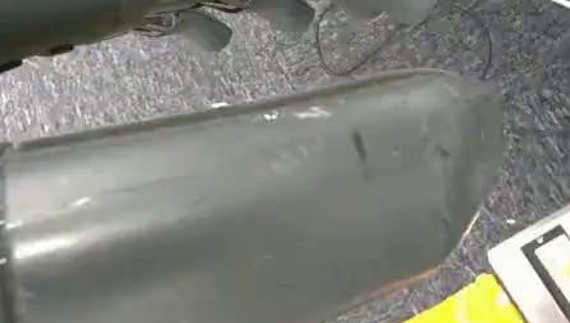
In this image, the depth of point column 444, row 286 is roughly 626 millimetres.
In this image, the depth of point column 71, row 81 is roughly 855 millimetres.
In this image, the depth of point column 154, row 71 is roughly 816 millimetres.
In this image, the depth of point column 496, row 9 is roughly 687 millimetres.
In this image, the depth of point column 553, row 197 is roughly 612 millimetres.
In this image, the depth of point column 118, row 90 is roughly 825 millimetres.
